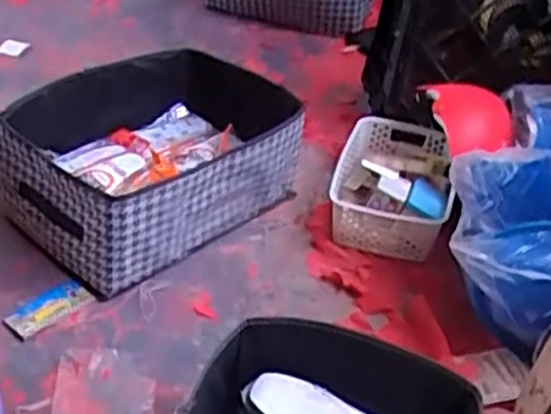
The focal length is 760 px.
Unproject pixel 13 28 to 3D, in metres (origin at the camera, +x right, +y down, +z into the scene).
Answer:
(-0.721, -0.492, 2.073)

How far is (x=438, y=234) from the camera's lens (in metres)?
1.242

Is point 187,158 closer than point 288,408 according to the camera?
No

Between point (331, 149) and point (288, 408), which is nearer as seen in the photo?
point (288, 408)

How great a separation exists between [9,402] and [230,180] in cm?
44.4

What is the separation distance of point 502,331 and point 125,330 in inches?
21.20

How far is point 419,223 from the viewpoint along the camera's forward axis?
4.045 ft

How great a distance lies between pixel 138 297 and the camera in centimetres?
114.3

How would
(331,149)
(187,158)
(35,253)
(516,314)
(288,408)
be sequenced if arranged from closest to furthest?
1. (288,408)
2. (516,314)
3. (35,253)
4. (187,158)
5. (331,149)

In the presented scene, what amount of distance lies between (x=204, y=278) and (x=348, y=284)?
0.767ft

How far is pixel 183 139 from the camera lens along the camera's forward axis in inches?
55.55

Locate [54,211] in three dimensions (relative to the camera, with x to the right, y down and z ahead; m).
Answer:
(-0.332, 0.006, 1.129)

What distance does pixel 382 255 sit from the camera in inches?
50.76

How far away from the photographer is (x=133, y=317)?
1112 millimetres

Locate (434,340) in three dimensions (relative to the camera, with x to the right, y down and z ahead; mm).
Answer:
(237, 198, 1145)

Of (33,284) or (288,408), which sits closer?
(288,408)

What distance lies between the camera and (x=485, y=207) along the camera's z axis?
1071mm

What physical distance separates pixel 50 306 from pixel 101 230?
15.0cm

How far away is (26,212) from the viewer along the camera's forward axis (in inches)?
46.98

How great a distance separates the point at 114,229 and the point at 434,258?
1.769ft

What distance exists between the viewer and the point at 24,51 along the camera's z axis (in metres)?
1.795

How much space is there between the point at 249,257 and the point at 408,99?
1.566 feet

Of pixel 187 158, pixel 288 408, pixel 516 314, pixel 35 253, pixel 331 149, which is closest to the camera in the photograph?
pixel 288 408
